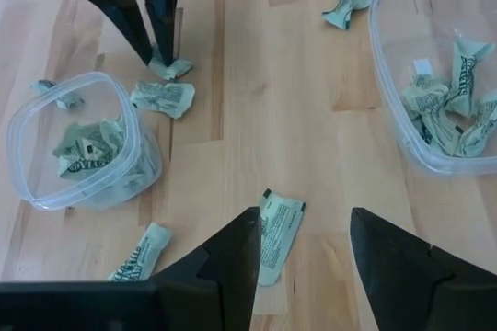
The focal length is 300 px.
Question: Suppose the cup at (84, 151) gets bumped leftward in the photo. Does that move it toward the centre?
Answer: no

Question: Sweeping the cup at (84, 151) closer to the flat sachet at (277, 233): fingers go on which side of the cup at (84, 151), left or right, in the camera view?
Answer: left

Question: If this photo were mirrored left to right, would the part of the tub at (469, 83) end up on the left half?
Answer: yes

Question: Would the horizontal pixel coordinate of the centre be smaller than that of the tub at (469, 83)?
Answer: yes

